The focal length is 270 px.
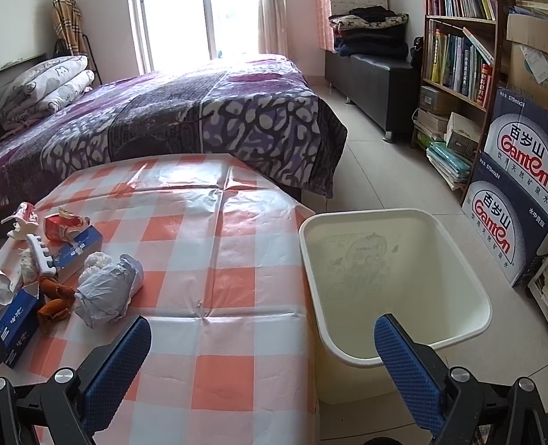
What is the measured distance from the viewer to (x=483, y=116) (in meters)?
0.77

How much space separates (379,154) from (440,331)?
962mm

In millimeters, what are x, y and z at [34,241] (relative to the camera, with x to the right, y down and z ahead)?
(-394, 23, 325)

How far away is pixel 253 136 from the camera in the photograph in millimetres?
606

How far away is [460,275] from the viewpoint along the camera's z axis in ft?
1.01

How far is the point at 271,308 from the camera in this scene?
276 mm

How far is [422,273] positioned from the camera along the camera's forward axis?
0.41 meters

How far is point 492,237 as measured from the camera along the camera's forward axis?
653mm

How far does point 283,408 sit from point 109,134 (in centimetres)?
71.7

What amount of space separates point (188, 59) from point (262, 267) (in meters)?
2.75

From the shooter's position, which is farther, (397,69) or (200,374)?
(397,69)

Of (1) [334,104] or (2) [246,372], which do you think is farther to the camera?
(1) [334,104]

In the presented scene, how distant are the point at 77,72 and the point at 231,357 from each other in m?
2.22

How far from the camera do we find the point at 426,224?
15.20 inches

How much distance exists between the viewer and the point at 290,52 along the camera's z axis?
2178mm

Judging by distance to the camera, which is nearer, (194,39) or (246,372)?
(246,372)

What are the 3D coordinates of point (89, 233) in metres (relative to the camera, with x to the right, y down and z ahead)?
(-0.286, 0.012, 0.358)

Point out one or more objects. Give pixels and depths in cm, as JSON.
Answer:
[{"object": "cream bin", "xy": [394, 290], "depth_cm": 48.1}, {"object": "bed", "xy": [158, 121], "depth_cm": 60.1}, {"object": "bookshelf", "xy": [460, 50], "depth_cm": 71.2}]
